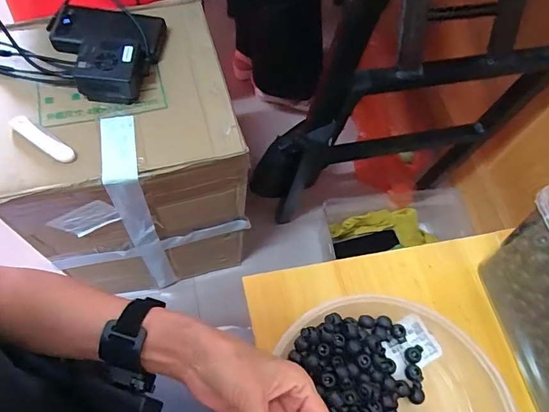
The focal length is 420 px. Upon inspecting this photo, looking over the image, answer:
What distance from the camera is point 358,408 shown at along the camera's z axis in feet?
1.289

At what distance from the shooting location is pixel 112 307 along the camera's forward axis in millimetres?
340

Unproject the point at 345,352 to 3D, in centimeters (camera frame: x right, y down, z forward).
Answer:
(6.7, 14.1, 41.2)

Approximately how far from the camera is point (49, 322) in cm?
32.3

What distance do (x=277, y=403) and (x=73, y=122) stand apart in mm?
428

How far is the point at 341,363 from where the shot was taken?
1.345ft

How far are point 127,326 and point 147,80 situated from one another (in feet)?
1.219

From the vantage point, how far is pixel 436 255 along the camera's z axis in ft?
1.644

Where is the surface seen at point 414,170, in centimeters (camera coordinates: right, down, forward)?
(33.9, -8.7, 107.4)

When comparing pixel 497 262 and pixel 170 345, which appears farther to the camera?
pixel 497 262

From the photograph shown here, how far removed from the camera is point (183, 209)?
65.1cm

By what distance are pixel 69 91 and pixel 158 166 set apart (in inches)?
6.48

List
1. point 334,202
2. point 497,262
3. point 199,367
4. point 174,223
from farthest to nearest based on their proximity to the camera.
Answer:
point 334,202, point 174,223, point 497,262, point 199,367

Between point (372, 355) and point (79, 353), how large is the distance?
0.269 m

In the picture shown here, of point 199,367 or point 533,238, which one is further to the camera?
point 533,238

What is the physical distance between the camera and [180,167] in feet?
1.765

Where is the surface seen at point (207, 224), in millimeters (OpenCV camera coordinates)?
(-119, 32, 727)

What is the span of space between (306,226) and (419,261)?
1.782 feet

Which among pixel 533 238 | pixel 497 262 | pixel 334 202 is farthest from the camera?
pixel 334 202

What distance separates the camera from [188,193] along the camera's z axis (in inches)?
23.82

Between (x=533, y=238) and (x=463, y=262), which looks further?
(x=463, y=262)

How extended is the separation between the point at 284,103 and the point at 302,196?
26.6 centimetres

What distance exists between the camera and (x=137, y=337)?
31.8cm
